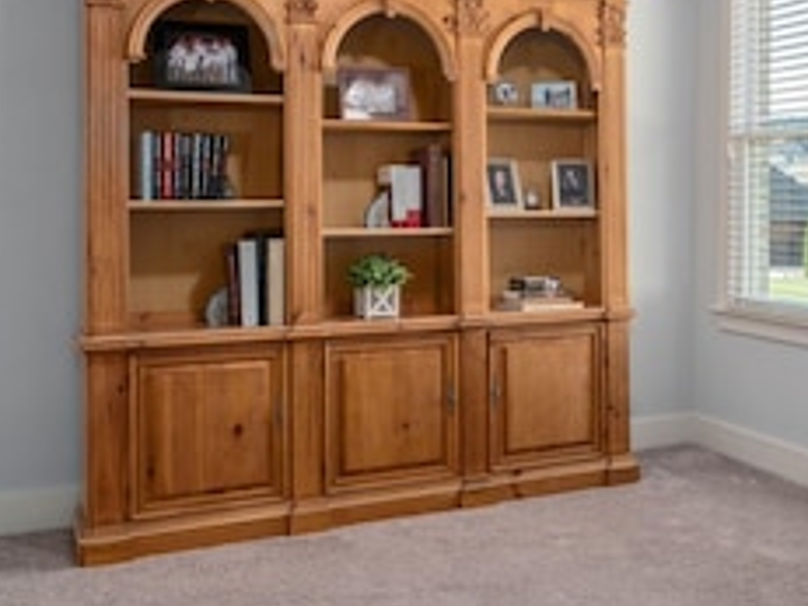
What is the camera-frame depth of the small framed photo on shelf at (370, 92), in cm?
407.4
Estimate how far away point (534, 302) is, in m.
4.277
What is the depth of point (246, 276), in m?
3.711
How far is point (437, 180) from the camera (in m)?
4.082
